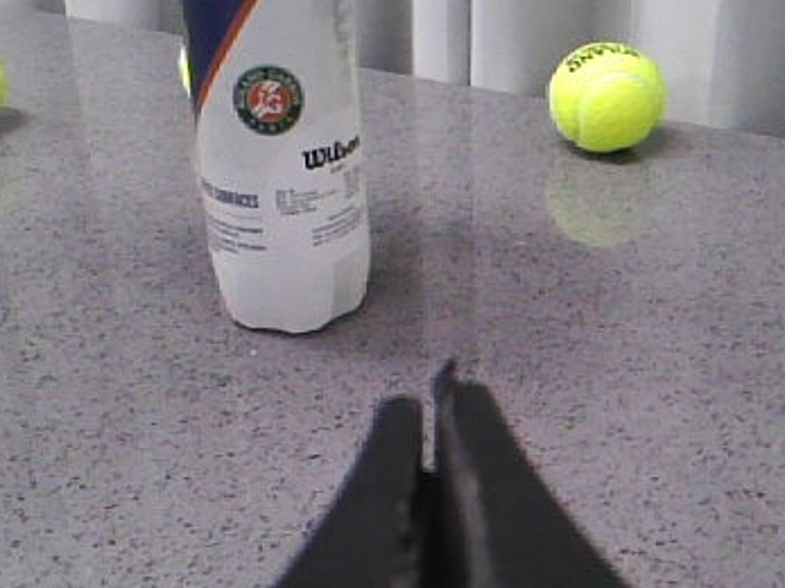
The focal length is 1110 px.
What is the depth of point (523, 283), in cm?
54.6
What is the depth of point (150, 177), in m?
0.668
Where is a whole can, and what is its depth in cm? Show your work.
Location: (270, 35)
Opposite edges: (190, 95), (357, 81)
Span in pixels = sqrt((357 - 190)**2 + (95 - 81)**2) = 168 px
Actual span ~ 6.9 cm
Depth = focal length * actual span / span in pixels = 1110 * 6.9 / 168 = 45.6 cm
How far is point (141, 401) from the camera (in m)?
0.464
